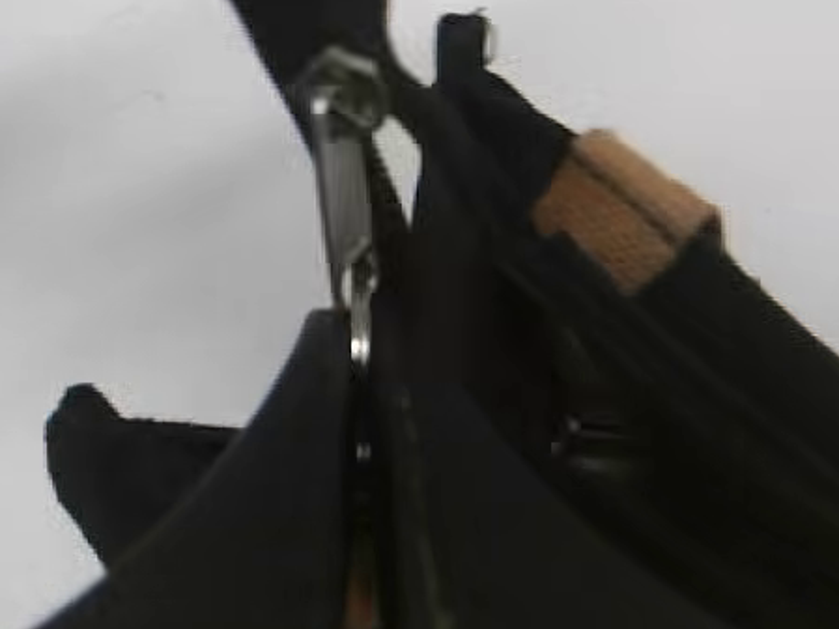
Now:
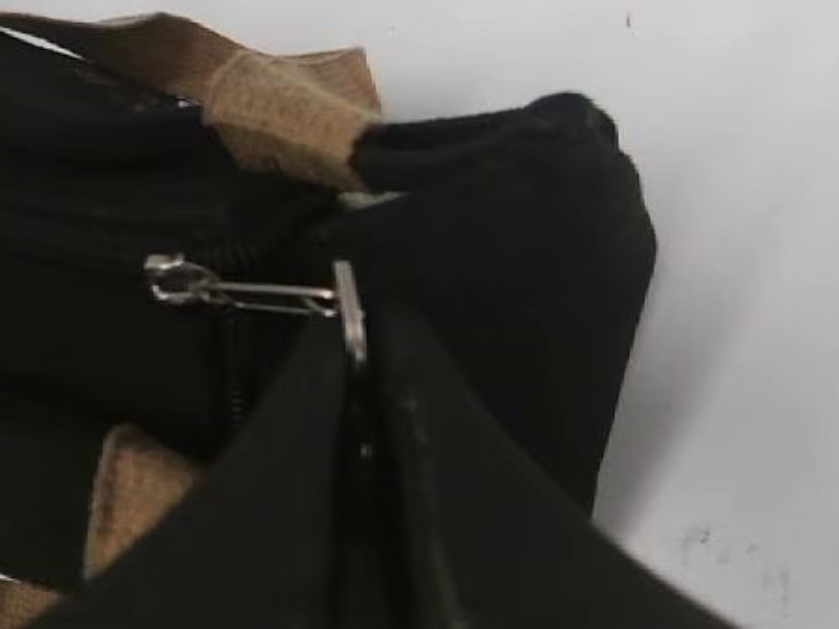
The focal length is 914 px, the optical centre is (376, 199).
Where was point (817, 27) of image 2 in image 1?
out of view
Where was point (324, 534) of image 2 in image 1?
on the gripper
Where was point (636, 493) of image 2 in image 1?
out of view
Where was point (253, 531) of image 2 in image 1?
on the gripper
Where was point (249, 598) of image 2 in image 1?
on the gripper
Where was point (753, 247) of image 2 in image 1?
out of view
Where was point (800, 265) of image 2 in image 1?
out of view
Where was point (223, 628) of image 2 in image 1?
on the gripper
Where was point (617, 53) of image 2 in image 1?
out of view
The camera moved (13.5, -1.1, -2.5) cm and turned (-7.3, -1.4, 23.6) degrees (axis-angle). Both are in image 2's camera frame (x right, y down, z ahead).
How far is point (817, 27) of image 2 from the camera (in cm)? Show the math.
In image 1: out of view, so can't triangulate
Depth by eye ~ 31.9 cm
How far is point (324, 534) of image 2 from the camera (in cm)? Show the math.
In image 1: it moves with the camera, so can't triangulate
Depth by eye ~ 7.3 cm
